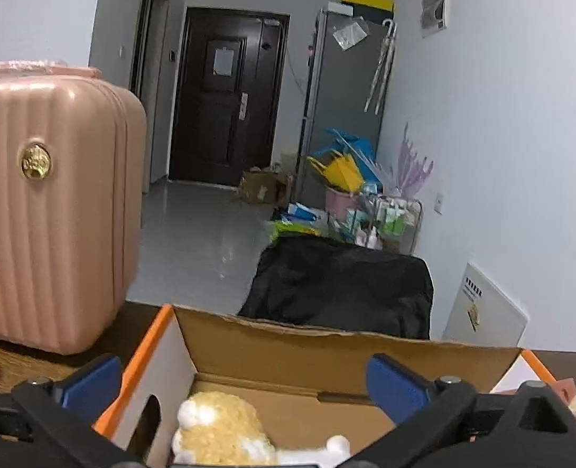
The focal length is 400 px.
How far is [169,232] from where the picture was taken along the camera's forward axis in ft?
9.579

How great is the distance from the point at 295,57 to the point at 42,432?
4601mm

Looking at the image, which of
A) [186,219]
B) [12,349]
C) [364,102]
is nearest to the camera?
[12,349]

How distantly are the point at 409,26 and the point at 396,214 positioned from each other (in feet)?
4.488

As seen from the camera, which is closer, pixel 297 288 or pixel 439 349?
pixel 439 349

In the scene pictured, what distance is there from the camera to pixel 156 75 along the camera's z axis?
345.0 cm

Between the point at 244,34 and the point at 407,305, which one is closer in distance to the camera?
the point at 407,305

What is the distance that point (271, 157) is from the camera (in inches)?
179.53

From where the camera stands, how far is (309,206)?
9.717 ft

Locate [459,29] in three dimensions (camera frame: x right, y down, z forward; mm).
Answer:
(810, -946, 1525)

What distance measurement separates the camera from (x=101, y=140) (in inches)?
10.02

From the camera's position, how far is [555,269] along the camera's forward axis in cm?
87.5

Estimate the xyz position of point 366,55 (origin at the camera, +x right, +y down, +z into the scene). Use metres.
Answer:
(0.583, -1.279, 2.593)

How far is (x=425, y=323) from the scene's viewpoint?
1017mm

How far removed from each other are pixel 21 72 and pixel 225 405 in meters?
0.329

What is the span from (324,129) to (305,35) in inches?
80.66

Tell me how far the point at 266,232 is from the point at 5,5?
274.7 cm

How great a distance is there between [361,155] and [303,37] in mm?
2649

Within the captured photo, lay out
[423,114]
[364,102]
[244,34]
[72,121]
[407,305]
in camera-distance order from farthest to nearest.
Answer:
1. [244,34]
2. [364,102]
3. [423,114]
4. [407,305]
5. [72,121]

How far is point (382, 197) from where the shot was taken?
5.978ft

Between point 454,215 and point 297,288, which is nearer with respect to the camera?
point 297,288

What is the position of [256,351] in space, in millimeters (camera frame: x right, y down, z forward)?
(-24, 93, 306)

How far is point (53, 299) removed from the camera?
26.4 centimetres
